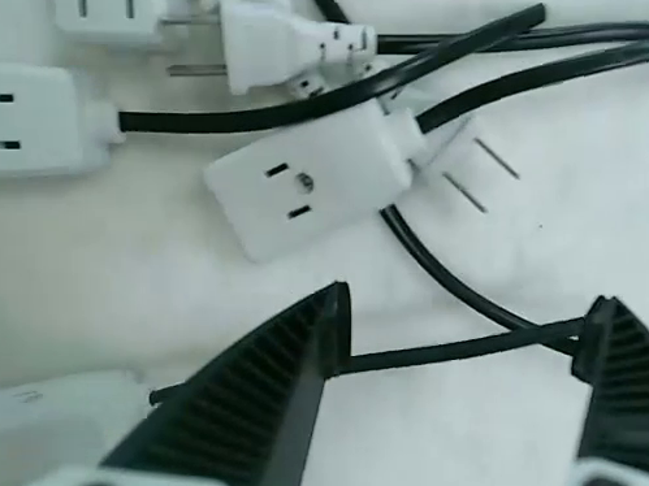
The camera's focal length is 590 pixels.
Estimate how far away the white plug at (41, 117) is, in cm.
15.6
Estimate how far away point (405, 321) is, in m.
0.18
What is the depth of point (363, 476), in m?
0.19
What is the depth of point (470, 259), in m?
0.17
